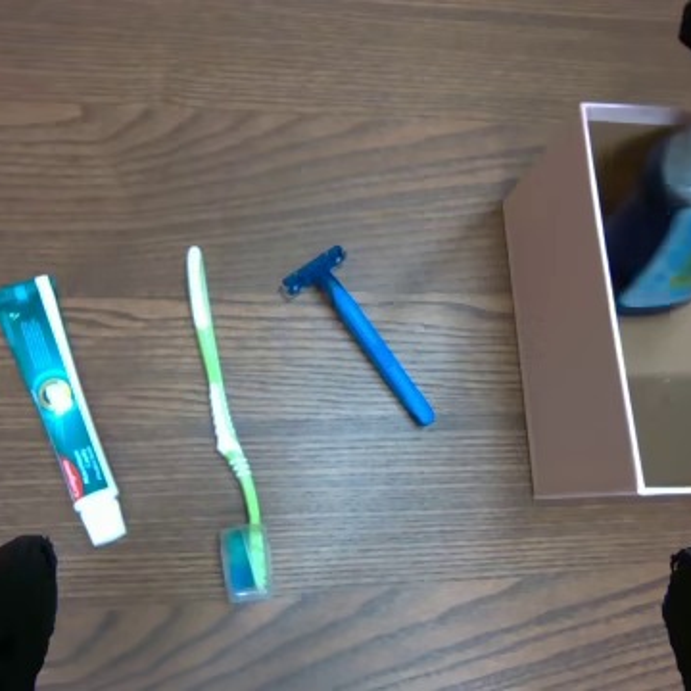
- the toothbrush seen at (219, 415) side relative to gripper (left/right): Left
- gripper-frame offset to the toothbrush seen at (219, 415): Left 7.6 centimeters, down 10.4 centimeters, forward 20.8 centimeters
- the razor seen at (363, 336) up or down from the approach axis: Down
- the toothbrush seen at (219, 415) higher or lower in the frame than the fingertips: Higher
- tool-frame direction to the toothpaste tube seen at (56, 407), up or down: Down
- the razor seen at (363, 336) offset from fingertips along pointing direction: 24.1 centimeters
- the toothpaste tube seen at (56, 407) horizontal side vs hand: Left
